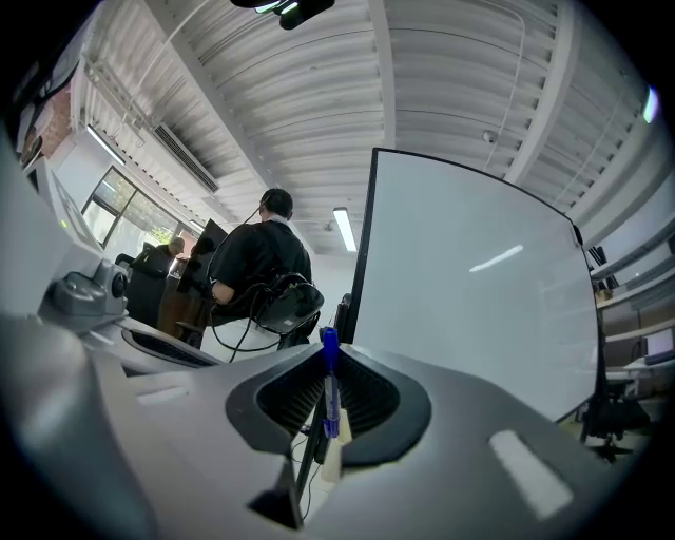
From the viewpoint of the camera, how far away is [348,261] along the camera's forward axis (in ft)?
12.228

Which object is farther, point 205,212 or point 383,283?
point 205,212

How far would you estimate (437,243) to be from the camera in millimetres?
344

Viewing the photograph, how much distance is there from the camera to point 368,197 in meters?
0.415

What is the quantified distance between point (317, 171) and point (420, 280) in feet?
7.051

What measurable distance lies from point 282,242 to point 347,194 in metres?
1.881

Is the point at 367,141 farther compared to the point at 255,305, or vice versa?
the point at 367,141

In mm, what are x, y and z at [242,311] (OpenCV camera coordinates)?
(-368, 177, 558)

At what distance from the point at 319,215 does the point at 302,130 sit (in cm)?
154.9

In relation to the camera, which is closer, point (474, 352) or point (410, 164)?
point (474, 352)

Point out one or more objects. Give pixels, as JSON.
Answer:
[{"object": "blue marker", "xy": [330, 391]}]

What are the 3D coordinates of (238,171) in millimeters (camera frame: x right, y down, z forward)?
(-1525, -1499, 2049)

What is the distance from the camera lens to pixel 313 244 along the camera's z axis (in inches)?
148.08

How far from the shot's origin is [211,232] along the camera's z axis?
47.65 inches

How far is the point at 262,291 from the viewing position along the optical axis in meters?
0.569

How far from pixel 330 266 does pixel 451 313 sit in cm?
346.2

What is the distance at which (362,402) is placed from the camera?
0.072 meters

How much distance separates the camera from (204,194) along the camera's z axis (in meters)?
2.114
